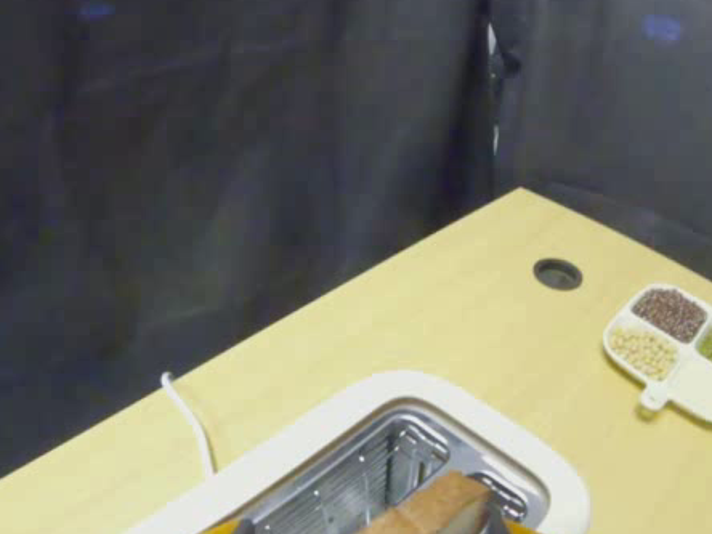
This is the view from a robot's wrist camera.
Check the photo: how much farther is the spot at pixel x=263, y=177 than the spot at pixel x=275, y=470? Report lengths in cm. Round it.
48
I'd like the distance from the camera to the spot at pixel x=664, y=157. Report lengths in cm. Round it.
60
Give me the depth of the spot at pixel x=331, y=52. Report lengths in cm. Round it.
60
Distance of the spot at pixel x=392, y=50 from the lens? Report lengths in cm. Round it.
63
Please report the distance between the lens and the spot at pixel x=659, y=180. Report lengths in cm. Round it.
62
